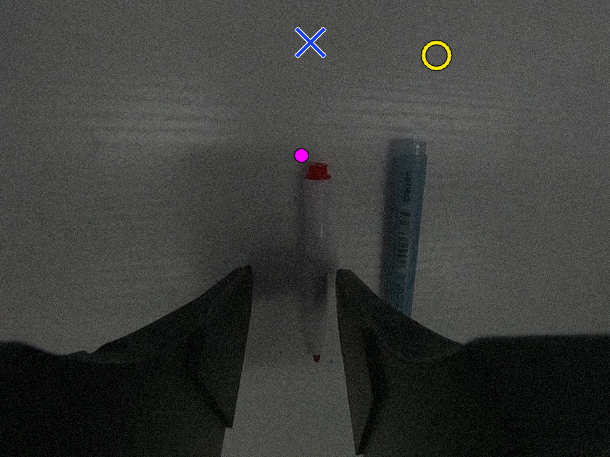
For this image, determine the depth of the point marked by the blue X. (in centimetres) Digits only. 12.6
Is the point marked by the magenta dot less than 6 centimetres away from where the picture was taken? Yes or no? No
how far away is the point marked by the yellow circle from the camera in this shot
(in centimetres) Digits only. 13.2
